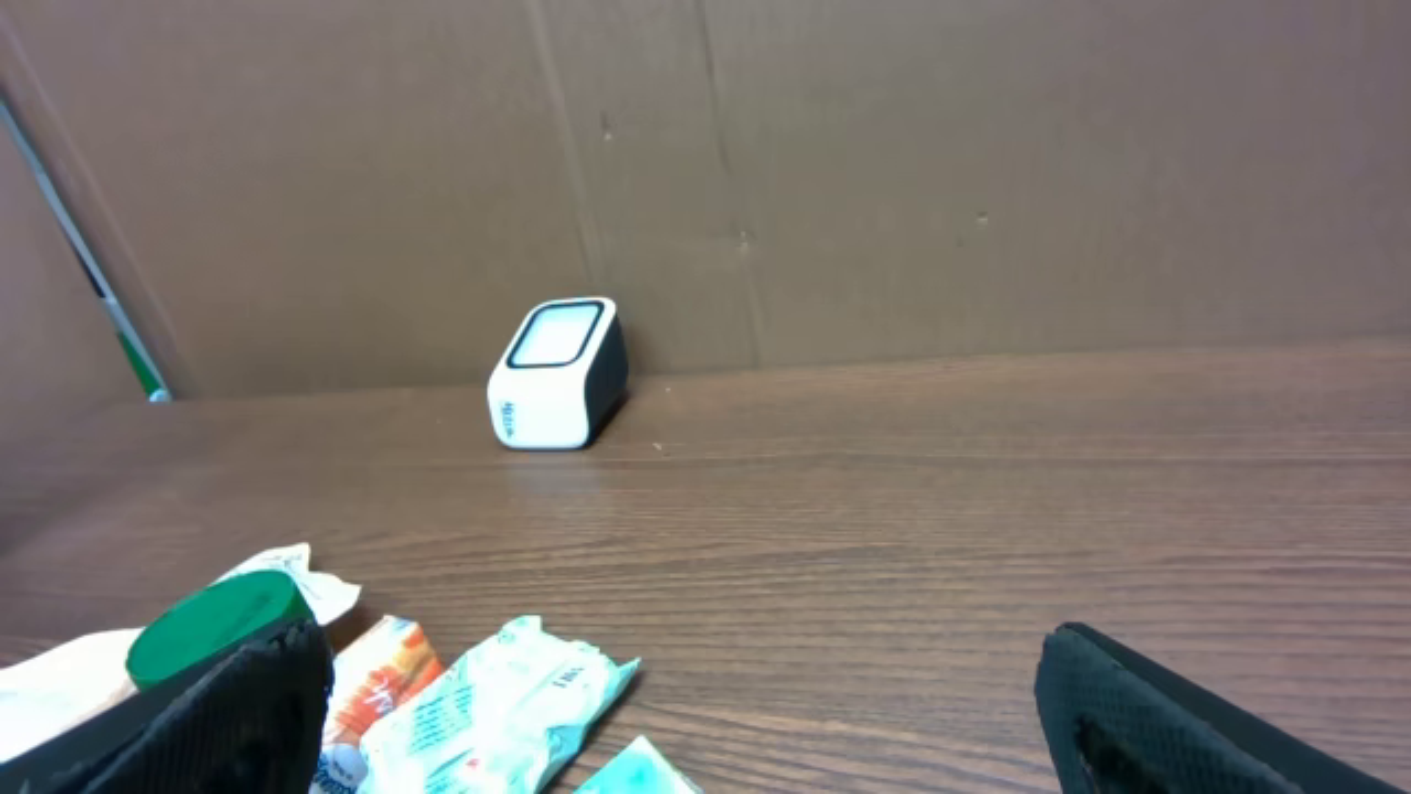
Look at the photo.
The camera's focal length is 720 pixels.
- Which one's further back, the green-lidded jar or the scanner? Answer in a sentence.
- From the camera's viewpoint, the farther of the green-lidded jar and the scanner is the scanner.
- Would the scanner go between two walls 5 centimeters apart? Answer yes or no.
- No.
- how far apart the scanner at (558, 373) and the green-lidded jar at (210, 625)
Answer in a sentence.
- The scanner and the green-lidded jar are 30.1 centimeters apart.
